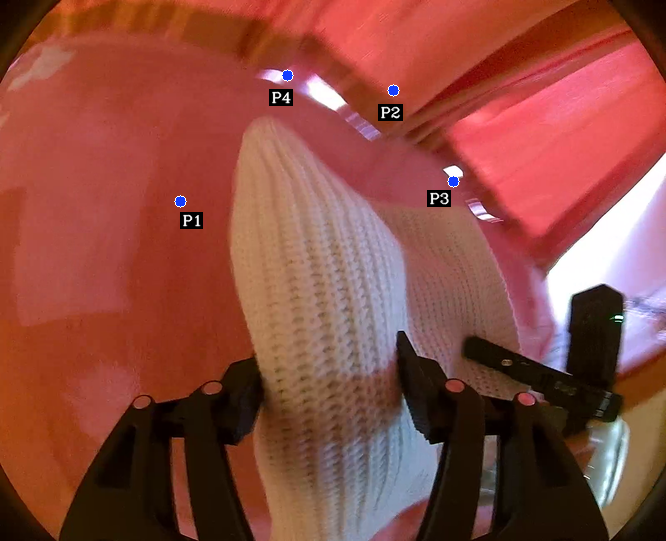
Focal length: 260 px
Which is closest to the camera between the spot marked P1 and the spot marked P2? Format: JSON {"result": "spot marked P1"}
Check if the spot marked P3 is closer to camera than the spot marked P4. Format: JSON {"result": false}
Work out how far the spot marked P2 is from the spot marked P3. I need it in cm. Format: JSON {"result_cm": 31.5}
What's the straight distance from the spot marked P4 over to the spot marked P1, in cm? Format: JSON {"result_cm": 28.4}
